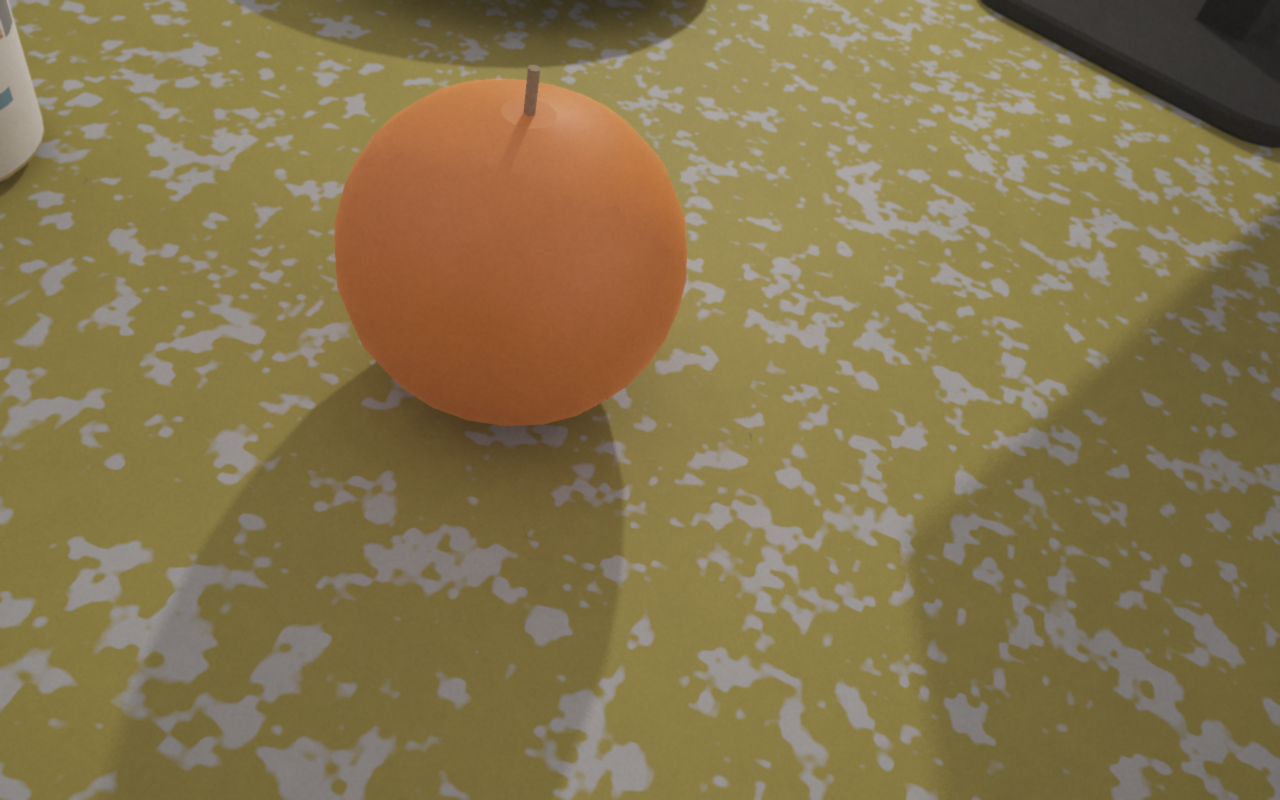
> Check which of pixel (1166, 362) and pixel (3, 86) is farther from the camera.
Pixel (1166, 362)
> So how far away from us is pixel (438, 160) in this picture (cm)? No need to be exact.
~20 centimetres
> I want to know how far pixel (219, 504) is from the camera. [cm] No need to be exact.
~22 centimetres
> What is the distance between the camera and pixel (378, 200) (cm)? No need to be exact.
~20 centimetres
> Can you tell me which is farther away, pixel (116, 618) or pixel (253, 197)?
Pixel (253, 197)
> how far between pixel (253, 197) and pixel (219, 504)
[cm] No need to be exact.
~11 centimetres
